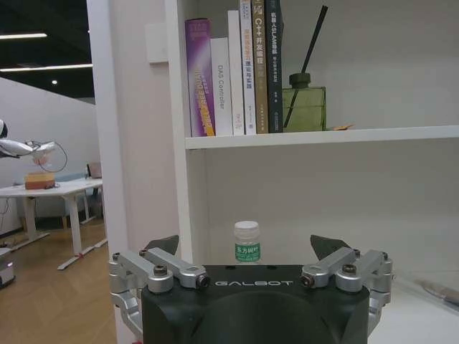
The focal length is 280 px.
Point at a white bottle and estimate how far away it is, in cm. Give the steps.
Pixel: (247, 242)
Opposite edges: (235, 242), (259, 241)
Size in the image = √((259 − 235)² + (242 − 241)²) = 24 px
True size ≈ 3.8 cm
Depth = focal length × true size / size in the image = 280 × 3.8 / 24 = 44.3 cm
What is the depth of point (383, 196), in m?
0.676
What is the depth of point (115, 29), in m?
0.668
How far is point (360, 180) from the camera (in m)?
0.674
